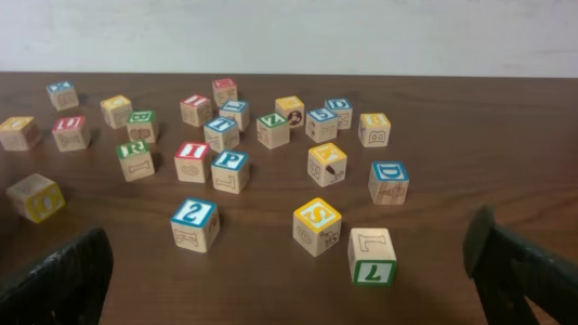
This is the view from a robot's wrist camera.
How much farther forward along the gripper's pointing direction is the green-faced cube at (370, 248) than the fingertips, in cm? It's 12.8 centimeters.
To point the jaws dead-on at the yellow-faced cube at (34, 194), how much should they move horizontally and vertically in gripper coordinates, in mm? The sideways and vertical offset from the gripper's axis to the yellow-faced cube at (34, 194) is 224 millimeters left and 111 millimeters down.
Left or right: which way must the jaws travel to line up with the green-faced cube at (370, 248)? Hmm, right.
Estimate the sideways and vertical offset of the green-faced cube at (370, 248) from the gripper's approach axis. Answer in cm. To center the green-faced cube at (370, 248) on the tool axis, the gripper moves 6.3 centimeters right and 11.7 centimeters down.
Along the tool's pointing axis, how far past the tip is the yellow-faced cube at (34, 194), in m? 0.184 meters.
